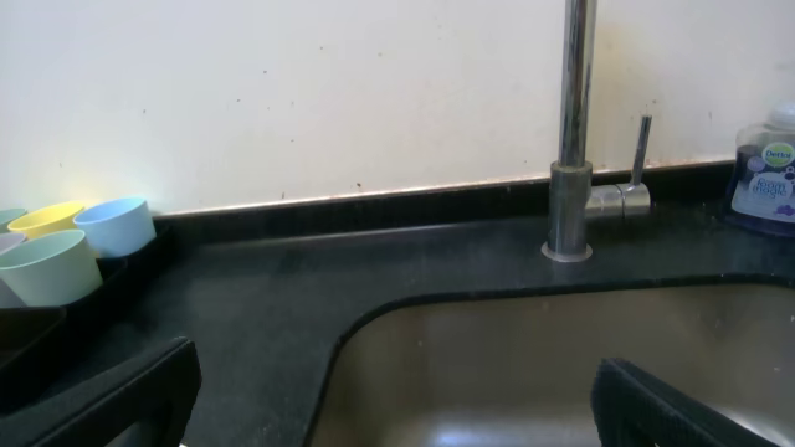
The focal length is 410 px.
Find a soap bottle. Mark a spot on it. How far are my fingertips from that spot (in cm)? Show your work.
Where the fingertips would meet: pixel (399, 348), depth ≈ 9.8 cm
Soap bottle: pixel (760, 200), depth ≈ 39.1 cm
Forward = object depth - fingertip depth = 39.1 - 9.8 = 29.3 cm
Right of the fingertips ≈ 35.2 cm
Down from the fingertips ≈ -5.6 cm
Straight-line distance = √(forward² + right² + down²) = √(29.3² + 35.2² + (-5.6)²) = 46.1 cm
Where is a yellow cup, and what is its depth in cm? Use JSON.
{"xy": [47, 219], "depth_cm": 53.3}
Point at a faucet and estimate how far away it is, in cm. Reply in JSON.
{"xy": [580, 203], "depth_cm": 37.6}
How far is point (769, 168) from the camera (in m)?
0.378
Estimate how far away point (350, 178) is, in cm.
52.0
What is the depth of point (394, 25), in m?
0.438
